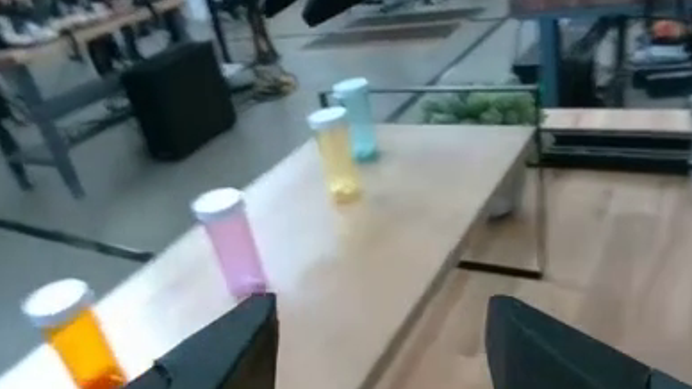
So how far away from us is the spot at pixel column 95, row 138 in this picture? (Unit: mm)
4319 mm

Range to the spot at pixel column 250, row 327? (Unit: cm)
8.7 cm

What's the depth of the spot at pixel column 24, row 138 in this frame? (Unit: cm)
371.6 cm

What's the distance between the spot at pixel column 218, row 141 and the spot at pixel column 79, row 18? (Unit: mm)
1088 mm

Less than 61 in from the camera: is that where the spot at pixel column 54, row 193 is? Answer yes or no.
No

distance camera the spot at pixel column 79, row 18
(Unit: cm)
348.2 cm

